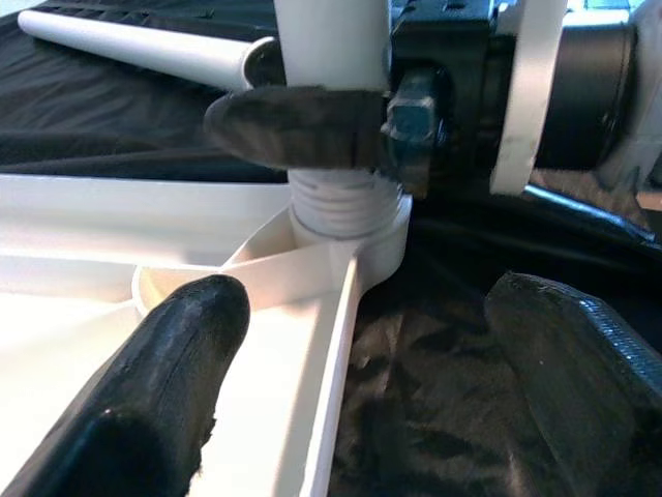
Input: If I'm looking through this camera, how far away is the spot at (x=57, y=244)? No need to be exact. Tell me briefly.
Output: 20 cm.
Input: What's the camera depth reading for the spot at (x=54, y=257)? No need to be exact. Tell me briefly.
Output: About 17 cm from the camera.
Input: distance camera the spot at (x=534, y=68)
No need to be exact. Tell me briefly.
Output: Maybe 10 cm.
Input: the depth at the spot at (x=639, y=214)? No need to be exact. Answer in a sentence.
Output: The camera is 19 cm from the spot at (x=639, y=214).
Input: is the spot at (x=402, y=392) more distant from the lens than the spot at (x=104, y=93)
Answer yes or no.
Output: no
